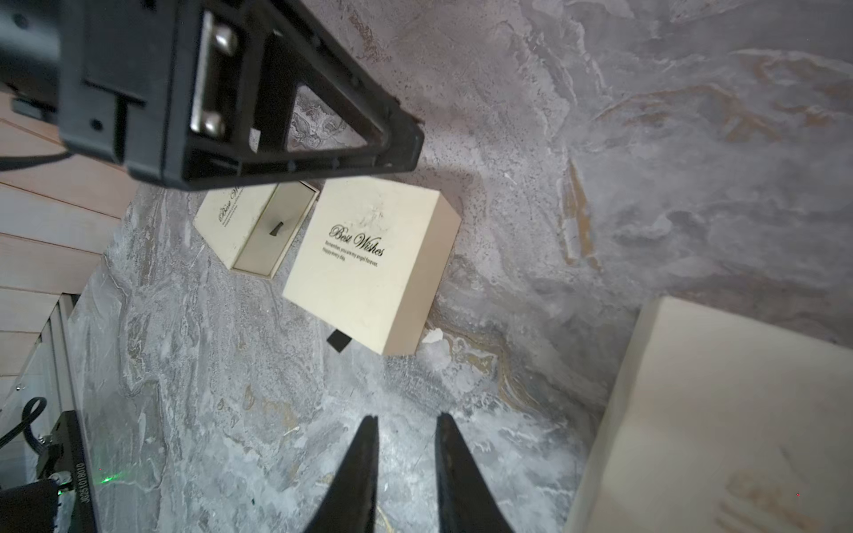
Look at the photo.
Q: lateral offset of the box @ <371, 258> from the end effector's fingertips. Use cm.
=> Left 2.1 cm
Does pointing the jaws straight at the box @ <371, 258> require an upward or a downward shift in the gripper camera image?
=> Up
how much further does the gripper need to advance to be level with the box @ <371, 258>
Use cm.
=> 7.7 cm
